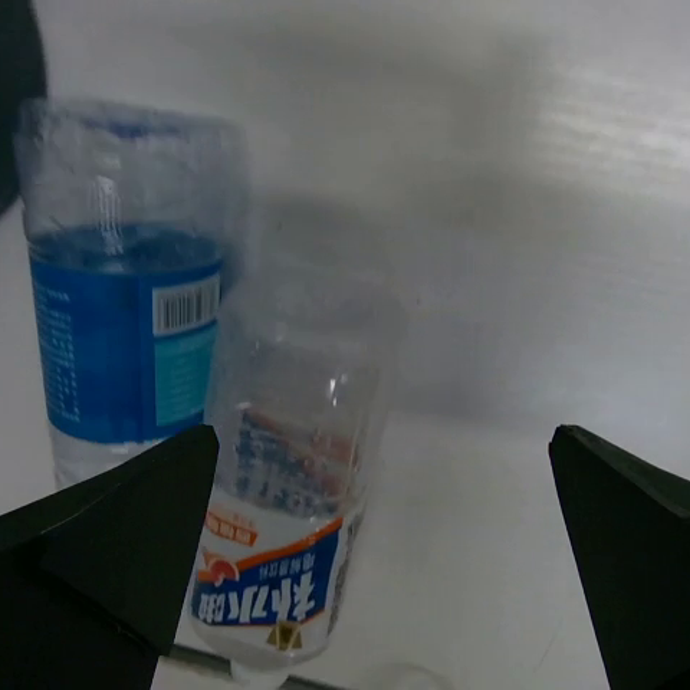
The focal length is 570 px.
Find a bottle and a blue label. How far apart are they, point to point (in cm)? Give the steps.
Bottle: at (134, 190), depth ≈ 18.8 cm
Blue label: at (128, 338), depth ≈ 18.6 cm
Gap in the image plane ≈ 5.0 cm
Depth gap = 18.8 - 18.6 = 0.2 cm
Distance = √(gap in the image plane² + depth gap²) = √(5.0² + 0.2²) = 5.0 cm
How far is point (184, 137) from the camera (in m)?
0.211
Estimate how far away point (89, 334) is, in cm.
18.3
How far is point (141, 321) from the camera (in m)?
0.186
